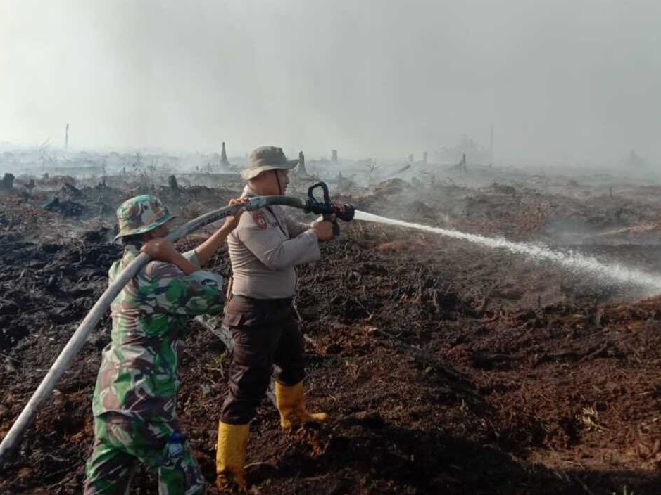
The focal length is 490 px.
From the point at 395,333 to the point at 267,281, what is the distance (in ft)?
9.71

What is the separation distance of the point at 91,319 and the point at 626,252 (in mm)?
9604

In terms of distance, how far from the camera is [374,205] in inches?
600

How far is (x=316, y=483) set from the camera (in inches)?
117

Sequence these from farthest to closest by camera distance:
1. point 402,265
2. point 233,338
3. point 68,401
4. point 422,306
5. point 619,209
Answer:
point 619,209 > point 402,265 > point 422,306 > point 68,401 > point 233,338

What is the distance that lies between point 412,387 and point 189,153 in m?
71.7

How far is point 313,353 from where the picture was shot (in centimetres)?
484

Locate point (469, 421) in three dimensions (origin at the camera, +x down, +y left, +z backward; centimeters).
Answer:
(128, -102, -363)

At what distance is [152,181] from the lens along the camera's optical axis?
19059 mm

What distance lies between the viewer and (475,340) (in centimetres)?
565

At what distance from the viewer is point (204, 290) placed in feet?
7.91

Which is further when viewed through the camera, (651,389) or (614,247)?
(614,247)

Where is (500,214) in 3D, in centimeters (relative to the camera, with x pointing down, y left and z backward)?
(-95, -493, -1426)

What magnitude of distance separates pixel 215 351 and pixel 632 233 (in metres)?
10.2

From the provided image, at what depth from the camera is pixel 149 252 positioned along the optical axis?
7.77 ft

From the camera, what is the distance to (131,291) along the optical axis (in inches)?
93.5

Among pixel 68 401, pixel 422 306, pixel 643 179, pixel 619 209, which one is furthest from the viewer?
pixel 643 179

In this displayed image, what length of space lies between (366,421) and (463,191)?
18072 millimetres

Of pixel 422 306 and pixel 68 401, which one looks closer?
pixel 68 401

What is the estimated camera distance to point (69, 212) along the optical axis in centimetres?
1305

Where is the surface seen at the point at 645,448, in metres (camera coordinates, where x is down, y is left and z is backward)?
(1.37, -2.14, -3.37)

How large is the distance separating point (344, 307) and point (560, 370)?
2.59 meters

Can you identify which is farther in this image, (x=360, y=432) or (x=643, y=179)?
(x=643, y=179)
